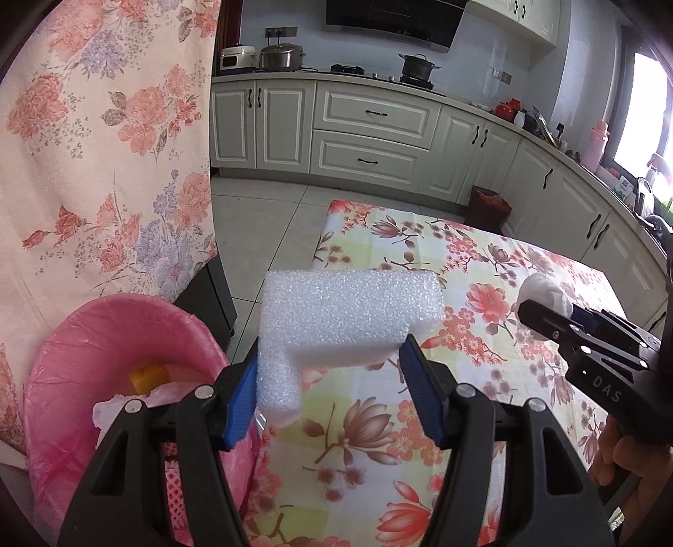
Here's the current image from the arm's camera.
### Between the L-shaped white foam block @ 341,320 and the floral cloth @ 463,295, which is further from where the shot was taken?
the floral cloth

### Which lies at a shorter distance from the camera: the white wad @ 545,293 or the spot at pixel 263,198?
the white wad @ 545,293

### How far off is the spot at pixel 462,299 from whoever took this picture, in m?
0.323 m

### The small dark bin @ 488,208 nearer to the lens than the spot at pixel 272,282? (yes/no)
no

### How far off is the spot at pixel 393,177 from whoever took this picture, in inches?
61.7 in

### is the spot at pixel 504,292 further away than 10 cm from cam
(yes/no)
yes

